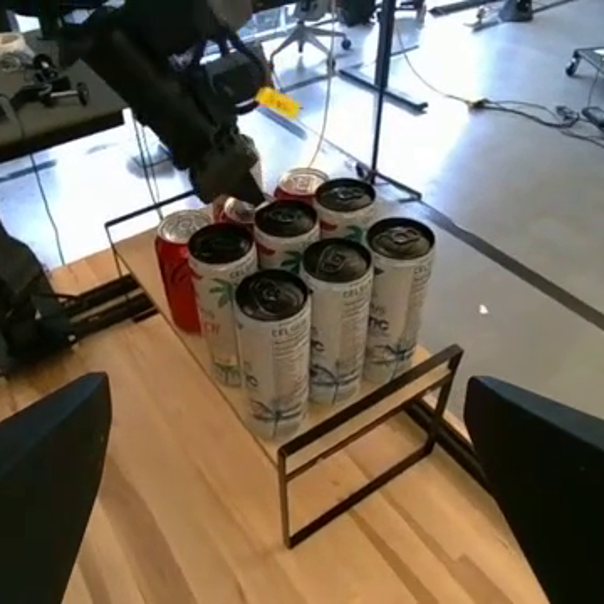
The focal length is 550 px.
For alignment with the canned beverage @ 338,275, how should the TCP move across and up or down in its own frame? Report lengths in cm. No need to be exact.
right 5 centimetres, down 7 centimetres
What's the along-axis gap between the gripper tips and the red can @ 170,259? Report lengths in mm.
416 millimetres
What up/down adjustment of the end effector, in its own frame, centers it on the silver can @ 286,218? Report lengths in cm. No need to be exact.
down 4 centimetres
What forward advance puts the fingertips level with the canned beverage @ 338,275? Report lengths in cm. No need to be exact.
30 centimetres
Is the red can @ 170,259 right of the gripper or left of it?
left
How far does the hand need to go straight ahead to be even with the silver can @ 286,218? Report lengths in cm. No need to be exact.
37 centimetres
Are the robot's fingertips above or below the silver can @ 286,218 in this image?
below
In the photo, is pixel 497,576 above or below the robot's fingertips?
below
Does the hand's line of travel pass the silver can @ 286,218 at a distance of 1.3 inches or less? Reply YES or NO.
NO
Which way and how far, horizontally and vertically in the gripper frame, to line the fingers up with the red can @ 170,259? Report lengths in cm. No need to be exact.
left 9 centimetres, down 9 centimetres
